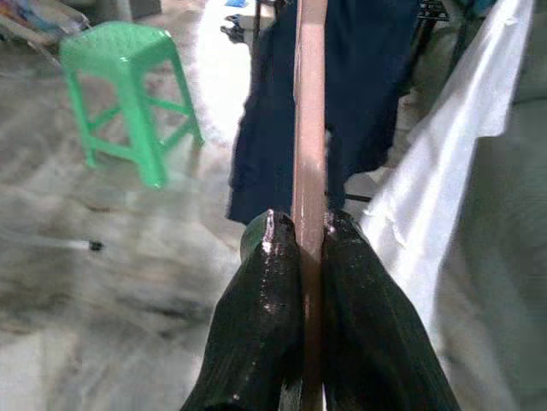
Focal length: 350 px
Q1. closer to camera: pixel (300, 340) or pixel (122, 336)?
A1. Pixel (300, 340), by the look of it.

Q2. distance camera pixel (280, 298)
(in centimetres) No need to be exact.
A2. Its depth is about 6 cm.

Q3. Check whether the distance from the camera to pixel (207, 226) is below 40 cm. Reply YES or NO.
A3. NO

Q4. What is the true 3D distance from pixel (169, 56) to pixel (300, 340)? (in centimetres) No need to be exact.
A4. About 110 cm apart.

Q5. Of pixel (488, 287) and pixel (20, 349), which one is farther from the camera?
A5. The more distant is pixel (488, 287).

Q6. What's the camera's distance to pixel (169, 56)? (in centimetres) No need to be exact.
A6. It's roughly 102 cm from the lens.

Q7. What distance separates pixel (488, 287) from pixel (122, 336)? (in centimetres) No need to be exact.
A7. Just about 91 cm.

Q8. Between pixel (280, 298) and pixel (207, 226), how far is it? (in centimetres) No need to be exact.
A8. roughly 97 cm

